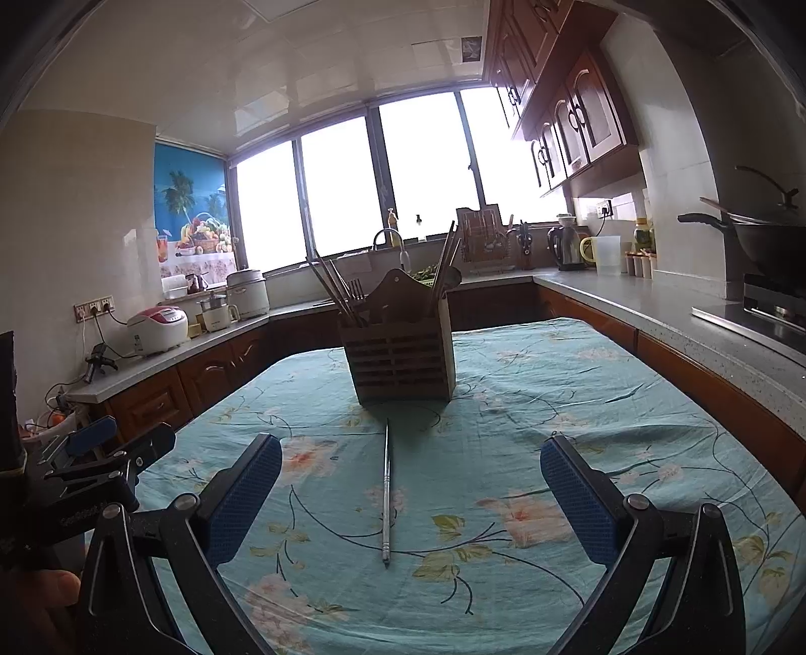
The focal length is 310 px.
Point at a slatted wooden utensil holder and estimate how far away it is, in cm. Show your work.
Position in the image: (396, 357)
Endpoints: (389, 272), (402, 398)
Span in the image = sqrt((402 - 389)^2 + (398 - 272)^2) = 127 px
Actual span ≈ 17.6 cm
Distance from the camera = focal length * actual span / span in the image = 310 * 17.6 / 127 = 43.0 cm
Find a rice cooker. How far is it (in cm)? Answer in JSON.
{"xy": [155, 328], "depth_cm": 97.7}
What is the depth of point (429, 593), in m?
0.140
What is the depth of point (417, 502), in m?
0.224
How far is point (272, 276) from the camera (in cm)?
200.4
